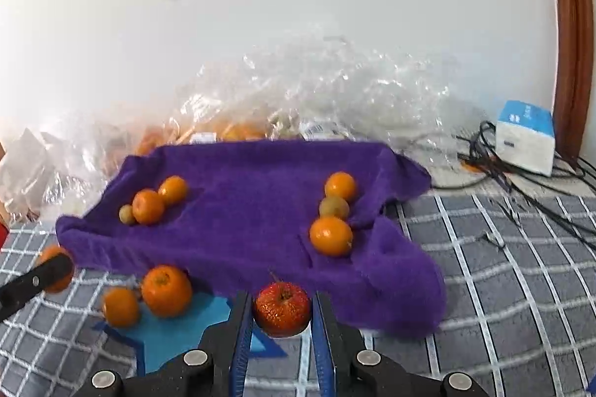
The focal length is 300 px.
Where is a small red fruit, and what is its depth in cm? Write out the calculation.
Pixel: (282, 309)
Edge pixels: (282, 281), (282, 337)
Size in the image = 337 - 281 = 56 px
True size ≈ 2.2 cm
Distance from the camera = focal length · true size / size in the image = 300 · 2.2 / 56 = 11.8 cm
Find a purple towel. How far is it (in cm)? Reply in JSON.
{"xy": [256, 202], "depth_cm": 33.2}
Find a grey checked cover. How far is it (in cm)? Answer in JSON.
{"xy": [497, 261], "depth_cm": 20.1}
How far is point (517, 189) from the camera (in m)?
0.271
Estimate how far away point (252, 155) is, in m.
0.387
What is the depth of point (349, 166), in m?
0.340
